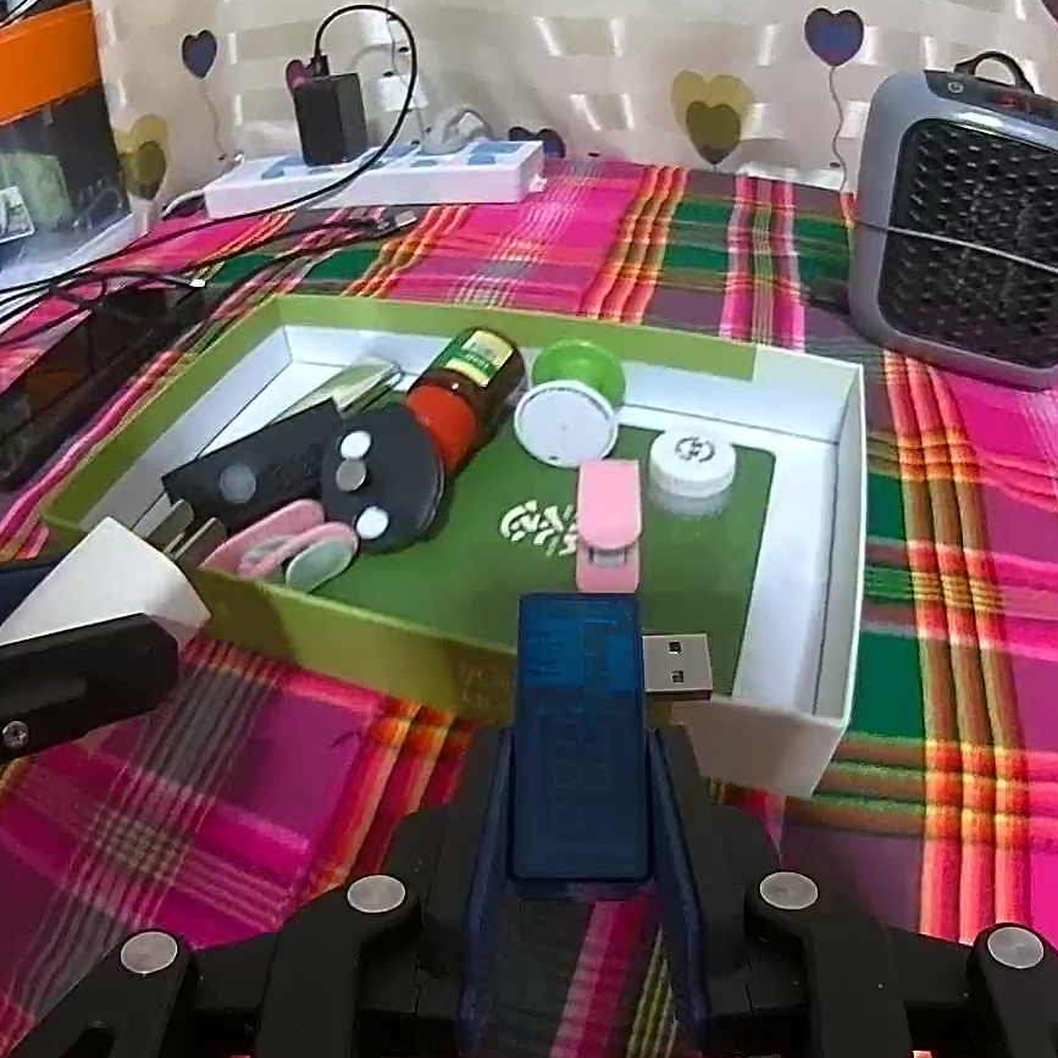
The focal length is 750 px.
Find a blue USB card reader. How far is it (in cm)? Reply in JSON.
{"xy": [583, 719], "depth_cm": 11.7}
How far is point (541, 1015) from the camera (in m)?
0.137
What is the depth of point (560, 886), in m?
0.104
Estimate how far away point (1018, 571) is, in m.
0.217
